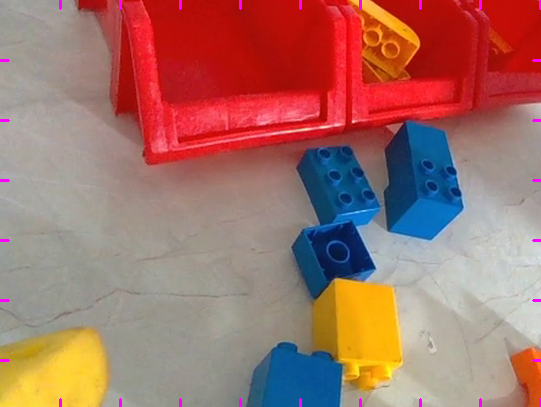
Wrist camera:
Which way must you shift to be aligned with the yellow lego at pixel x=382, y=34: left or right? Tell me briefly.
Right, that's it.
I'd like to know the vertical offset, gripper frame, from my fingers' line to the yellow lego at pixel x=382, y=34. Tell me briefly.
Looks like 1 cm up.
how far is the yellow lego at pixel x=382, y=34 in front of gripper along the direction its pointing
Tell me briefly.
Around 28 cm to go.
